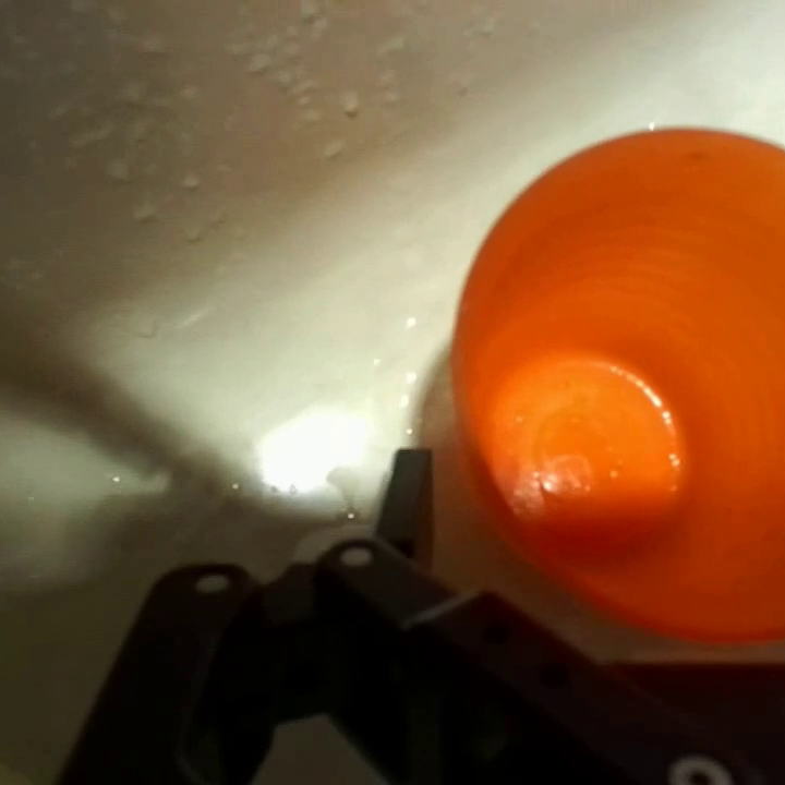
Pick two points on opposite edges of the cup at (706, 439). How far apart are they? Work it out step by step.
Actual size ≈ 7.6 cm
Endpoints: (706, 131), (706, 642)
Size in pixels = 642 - 131 = 511 px
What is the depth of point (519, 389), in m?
0.187
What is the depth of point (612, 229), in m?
0.145
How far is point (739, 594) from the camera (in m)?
0.134
